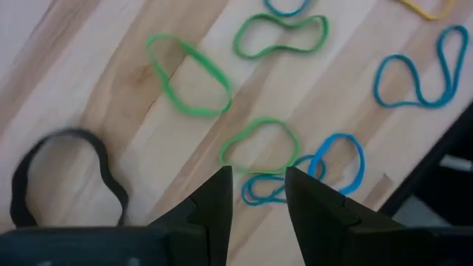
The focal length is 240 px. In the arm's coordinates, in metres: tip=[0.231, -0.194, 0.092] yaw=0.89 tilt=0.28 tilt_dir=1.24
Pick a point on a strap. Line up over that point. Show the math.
Strap: at (24, 220)
Going straight down, the gripper lands at: (223, 133)
Gap right in the image ≈ -0.153 m
Gap up in the image ≈ -0.061 m
Image right, in the arm's axes = (cos(yaw), sin(yaw)) = (cos(0.89), sin(0.89)) = (0.629, 0.777)
Image up, in the arm's axes = (-sin(yaw), cos(yaw)) = (-0.777, 0.629)
Move = gap right × image right + gap up × image up = -0.153 × (0.629, 0.777) + (-0.061) × (-0.777, 0.629) = (-0.049, -0.157) m
Goal = tip + move = (0.231, -0.194) + (-0.049, -0.157) = (0.182, -0.351) m
Distance to move = √((-0.049)² + (-0.157)²) = 0.164 m
Lined up before moving (within 0.02 m)? 0.164 ≥ 0.02, so no
